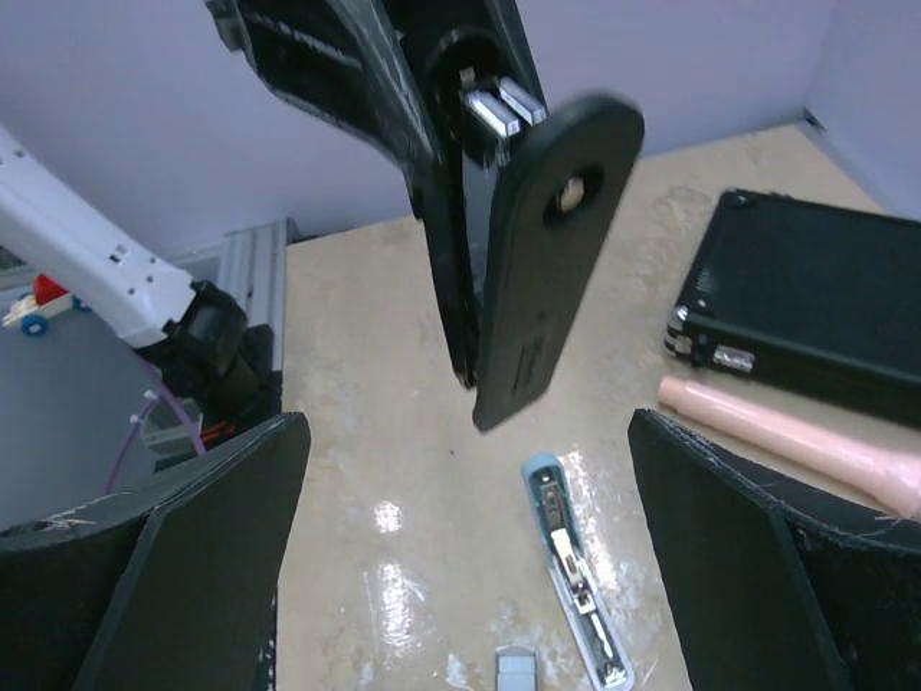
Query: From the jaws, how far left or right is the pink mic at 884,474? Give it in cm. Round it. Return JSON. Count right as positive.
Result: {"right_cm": 31}
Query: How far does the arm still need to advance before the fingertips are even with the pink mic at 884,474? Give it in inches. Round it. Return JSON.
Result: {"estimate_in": 5}
